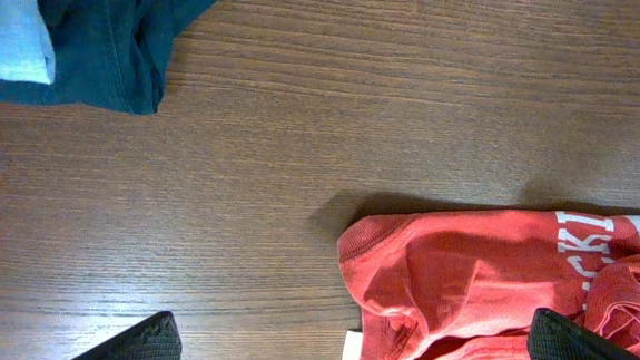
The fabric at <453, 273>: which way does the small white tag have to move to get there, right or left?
Right
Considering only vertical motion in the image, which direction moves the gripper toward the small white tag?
Down
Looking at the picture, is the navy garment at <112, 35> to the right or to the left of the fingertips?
Left
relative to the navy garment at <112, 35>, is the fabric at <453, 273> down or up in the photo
Down
